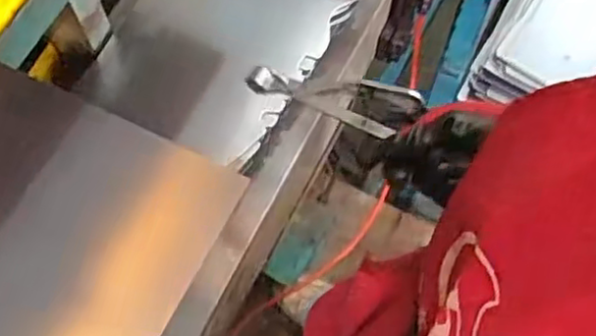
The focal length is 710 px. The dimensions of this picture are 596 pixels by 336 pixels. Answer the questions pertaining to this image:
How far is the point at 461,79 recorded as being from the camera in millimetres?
1066

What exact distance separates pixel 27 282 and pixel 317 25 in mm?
516

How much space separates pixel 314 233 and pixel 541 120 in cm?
104.4

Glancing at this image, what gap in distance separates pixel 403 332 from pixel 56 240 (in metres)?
0.279

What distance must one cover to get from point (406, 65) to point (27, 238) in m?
0.723

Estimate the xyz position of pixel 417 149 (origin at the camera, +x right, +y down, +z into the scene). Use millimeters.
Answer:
(91, -14, 539)

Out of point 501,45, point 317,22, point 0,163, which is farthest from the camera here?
point 501,45

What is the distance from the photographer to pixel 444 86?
1.069 m

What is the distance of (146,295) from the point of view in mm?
617

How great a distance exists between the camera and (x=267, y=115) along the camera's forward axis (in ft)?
2.475

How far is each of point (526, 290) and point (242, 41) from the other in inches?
27.32

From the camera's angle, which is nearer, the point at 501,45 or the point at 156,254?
the point at 156,254

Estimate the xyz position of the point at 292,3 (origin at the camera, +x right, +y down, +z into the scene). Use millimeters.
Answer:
(-8, -210, 897)

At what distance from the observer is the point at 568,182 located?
317 millimetres

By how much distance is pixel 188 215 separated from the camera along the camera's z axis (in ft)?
1.965

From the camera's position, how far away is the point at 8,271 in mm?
548

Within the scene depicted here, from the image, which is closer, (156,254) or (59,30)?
(156,254)

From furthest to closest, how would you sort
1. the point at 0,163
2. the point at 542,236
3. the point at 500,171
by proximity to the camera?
the point at 0,163 → the point at 500,171 → the point at 542,236

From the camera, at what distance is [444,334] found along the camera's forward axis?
354 mm

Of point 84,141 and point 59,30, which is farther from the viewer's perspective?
point 59,30

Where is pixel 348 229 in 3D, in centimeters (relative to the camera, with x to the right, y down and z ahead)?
(10.0, 12.3, 142.0)

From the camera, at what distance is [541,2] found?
1085mm

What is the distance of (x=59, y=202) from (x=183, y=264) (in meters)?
0.127
